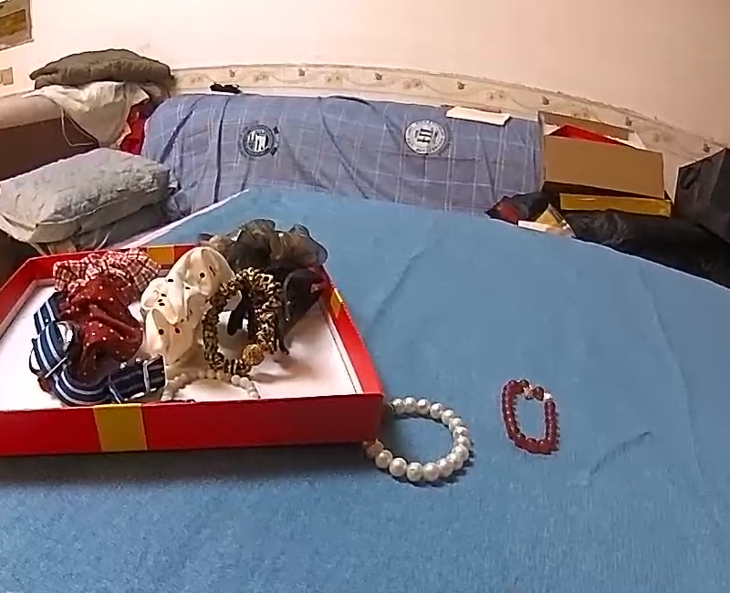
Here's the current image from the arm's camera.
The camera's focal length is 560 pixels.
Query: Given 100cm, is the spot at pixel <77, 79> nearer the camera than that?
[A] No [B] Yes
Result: [A] No
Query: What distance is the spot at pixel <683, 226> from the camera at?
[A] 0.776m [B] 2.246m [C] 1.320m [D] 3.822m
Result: [C] 1.320m
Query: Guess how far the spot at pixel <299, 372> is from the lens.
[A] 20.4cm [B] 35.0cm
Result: [B] 35.0cm
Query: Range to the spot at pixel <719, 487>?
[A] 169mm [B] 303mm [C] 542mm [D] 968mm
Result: [B] 303mm
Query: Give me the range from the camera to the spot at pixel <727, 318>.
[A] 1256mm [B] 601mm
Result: [B] 601mm
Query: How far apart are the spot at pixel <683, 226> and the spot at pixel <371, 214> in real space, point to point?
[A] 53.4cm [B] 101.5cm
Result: [B] 101.5cm
